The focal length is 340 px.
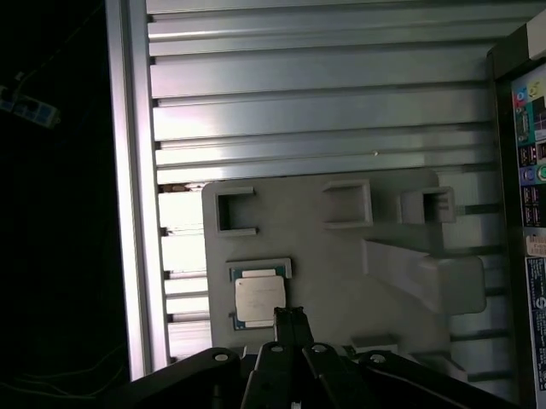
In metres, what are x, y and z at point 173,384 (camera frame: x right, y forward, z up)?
(-0.027, 0.091, -0.047)

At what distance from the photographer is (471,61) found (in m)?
0.317

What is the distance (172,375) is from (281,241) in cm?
21.5

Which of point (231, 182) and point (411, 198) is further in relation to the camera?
point (231, 182)

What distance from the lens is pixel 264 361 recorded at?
0.104m

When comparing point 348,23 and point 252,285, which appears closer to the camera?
point 252,285

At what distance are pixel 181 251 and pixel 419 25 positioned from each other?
1.012 ft

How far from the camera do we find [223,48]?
0.314m

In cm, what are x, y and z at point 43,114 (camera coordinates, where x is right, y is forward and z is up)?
(-76.5, 112.5, 32.5)

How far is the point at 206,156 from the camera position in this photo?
31.3 centimetres

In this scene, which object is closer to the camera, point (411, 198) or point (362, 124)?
point (411, 198)

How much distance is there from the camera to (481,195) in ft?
1.039

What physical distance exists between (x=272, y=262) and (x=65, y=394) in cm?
125.6

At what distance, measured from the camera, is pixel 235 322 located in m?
0.293

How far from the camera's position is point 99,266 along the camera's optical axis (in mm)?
1138

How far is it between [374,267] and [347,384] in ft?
0.688

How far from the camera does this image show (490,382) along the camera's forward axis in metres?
0.314

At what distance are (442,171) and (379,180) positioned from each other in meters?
0.063

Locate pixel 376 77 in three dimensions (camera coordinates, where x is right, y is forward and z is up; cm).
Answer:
(9.9, 31.6, 12.5)

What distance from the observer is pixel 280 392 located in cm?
8.5

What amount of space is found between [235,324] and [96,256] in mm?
1016
